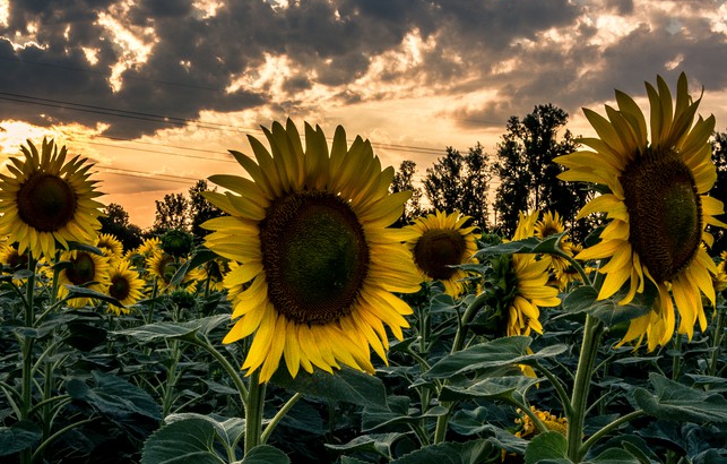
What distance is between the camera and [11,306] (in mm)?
6615

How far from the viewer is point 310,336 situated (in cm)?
251

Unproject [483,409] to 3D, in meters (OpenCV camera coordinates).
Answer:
(0.45, 0.68, 3.56)

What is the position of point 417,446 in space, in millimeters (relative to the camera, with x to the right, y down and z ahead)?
(211, 905, 3849)

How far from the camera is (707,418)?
7.60ft

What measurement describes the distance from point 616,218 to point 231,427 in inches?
47.1

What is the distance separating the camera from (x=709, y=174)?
113 inches

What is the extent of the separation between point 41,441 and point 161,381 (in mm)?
1645

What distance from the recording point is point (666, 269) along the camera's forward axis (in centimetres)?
267

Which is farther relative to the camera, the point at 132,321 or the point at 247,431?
the point at 132,321

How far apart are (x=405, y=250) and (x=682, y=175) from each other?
33.8 inches

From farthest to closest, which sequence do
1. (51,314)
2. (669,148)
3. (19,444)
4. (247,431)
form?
(51,314), (19,444), (669,148), (247,431)

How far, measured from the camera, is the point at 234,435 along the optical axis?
85.8 inches

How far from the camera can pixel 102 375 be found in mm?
4489

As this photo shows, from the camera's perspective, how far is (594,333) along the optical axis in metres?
2.52

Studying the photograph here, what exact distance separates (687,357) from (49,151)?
5869 millimetres

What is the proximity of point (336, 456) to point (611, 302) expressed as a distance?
115 inches

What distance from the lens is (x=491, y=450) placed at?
10.5ft

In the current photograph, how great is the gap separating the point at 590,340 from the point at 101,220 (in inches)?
157

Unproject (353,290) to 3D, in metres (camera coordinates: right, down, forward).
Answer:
(-0.04, 0.17, 2.59)

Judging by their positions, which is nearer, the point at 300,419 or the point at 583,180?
the point at 583,180

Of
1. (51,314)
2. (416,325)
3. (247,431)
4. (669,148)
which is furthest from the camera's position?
(416,325)

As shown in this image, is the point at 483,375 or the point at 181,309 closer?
the point at 483,375
